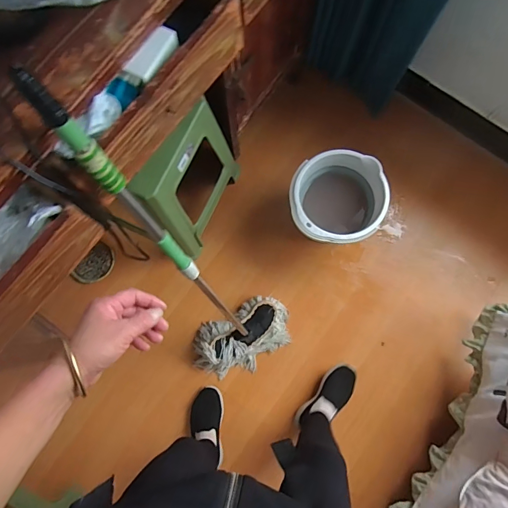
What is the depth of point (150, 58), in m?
0.594
